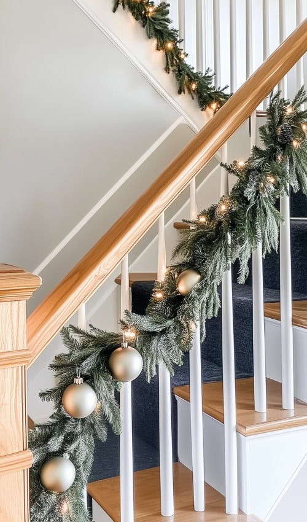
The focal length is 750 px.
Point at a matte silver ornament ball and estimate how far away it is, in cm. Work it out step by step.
Pixel: (79, 399)
Endpoints: (79, 377), (79, 418)
Size in the image = 418 - 377 = 41 px
Real size ~ 8.5 cm
Depth = focal length * real size / size in the image = 750 * 8.5 / 41 = 155.5 cm
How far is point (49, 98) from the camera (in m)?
2.565
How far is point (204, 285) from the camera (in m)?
1.729
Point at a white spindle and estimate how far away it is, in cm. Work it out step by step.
Pixel: (229, 377)
Endpoints: (223, 147), (233, 512)
Size in the image = sqrt((233 - 223)**2 + (512 - 147)**2) = 365 px
Real size ~ 88.1 cm
Depth = focal length * real size / size in the image = 750 * 88.1 / 365 = 181.0 cm
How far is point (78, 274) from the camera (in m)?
1.596
